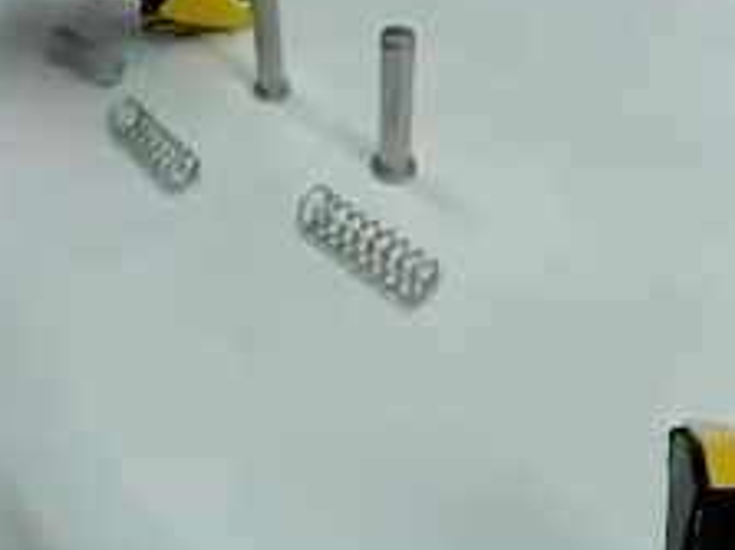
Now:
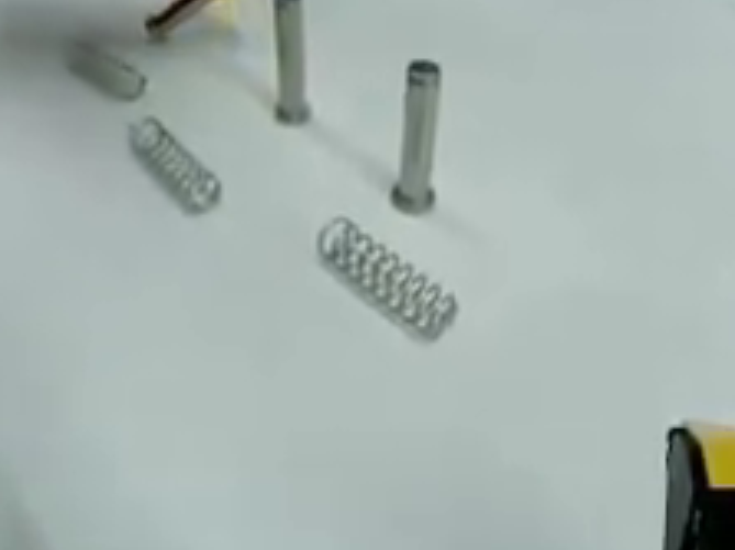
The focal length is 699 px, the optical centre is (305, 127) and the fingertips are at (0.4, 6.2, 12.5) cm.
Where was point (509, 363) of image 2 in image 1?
[496, 336]
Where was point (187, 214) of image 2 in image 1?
[166, 193]
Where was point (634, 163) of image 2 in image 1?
[618, 132]
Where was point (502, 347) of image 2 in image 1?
[489, 319]
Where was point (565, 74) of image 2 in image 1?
[546, 46]
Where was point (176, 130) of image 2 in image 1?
[155, 110]
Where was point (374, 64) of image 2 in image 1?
[350, 35]
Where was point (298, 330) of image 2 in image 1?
[282, 312]
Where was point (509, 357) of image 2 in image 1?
[496, 329]
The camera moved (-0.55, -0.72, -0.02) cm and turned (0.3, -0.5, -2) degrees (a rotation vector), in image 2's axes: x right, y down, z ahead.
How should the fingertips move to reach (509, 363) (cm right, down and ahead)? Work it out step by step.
Match in image 1: (496, 336)
Lens distortion: too large to triangulate
Estimated depth ≈ 20.0 cm
Right of the camera ≈ 6.3 cm
Down from the camera ≈ 7.3 cm
Offset = (right, down, depth) - fingertips = (6.3, 7.3, 20.0) - (0.4, 6.2, 12.5) = (5.9, 1.1, 7.5) cm
Would the fingertips close on that exact spot? no
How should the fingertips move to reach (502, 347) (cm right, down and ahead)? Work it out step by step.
Match in image 1: (489, 319)
Lens distortion: too large to triangulate
Estimated depth ≈ 20.5 cm
Right of the camera ≈ 6.2 cm
Down from the camera ≈ 6.9 cm
Offset = (right, down, depth) - fingertips = (6.2, 6.9, 20.5) - (0.4, 6.2, 12.5) = (5.8, 0.7, 8.0) cm
Would the fingertips close on that exact spot? no
